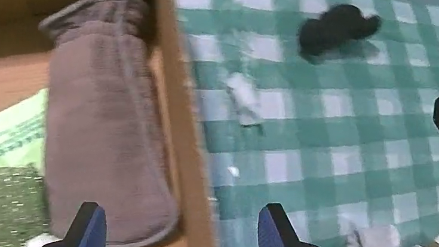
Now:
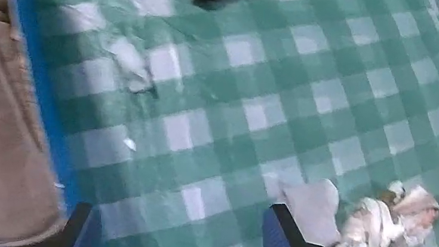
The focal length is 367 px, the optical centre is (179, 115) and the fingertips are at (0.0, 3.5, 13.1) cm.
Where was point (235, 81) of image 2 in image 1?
[326, 129]
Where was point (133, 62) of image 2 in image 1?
[248, 98]
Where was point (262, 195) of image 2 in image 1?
[336, 231]
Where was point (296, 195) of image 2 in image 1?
[367, 235]
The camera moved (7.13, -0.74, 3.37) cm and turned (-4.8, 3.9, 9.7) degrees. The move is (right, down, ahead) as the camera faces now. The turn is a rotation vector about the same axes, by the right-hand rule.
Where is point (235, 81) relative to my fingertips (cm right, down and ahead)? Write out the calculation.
In image 1: (326, 129)
Lens distortion: too large to triangulate
Depth: about 31.5 cm
Right of the camera = (x - centre x) * depth / focal length = (235 - 179) * 31.5 / 367 = 4.8 cm
Down from the camera = (y - centre y) * depth / focal length = (81 - 115) * 31.5 / 367 = -2.9 cm
From the fingertips = (right, down, depth) - fingertips = (4.8, -2.9, 31.5) - (0.0, 3.5, 13.1) = (4.8, -6.4, 18.4) cm
If I closed now, would that point be between the fingertips? no
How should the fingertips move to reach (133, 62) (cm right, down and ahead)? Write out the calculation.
In image 1: (248, 98)
Lens distortion: small
With the camera's turn undone = (248, 98) rotated by (4.8, -3.9, -9.7) degrees = (217, 58)
Disparity in x = 217 - 133 = 84 px
Pixels from centre = 217 - 179 = 38 px
Depth = (focal length * move right - pixels from centre * move ahead) / disparity = (367 * 7.13 - 38 * 3.37) / 84 = (2616.71 - 128.06) / 84 = 2488.65 / 84 = 29.6 cm
Right of the camera = (x - centre x) * depth / focal length = (133 - 179) * 29.6 / 367 = -3.7 cm
Down from the camera = (y - centre y) * depth / focal length = (62 - 115) * 29.6 / 367 = -4.3 cm
From the fingertips = (right, down, depth) - fingertips = (-3.7, -4.3, 29.6) - (0.0, 3.5, 13.1) = (-3.7, -7.8, 16.5) cm
If I closed now, would that point be between the fingertips? no
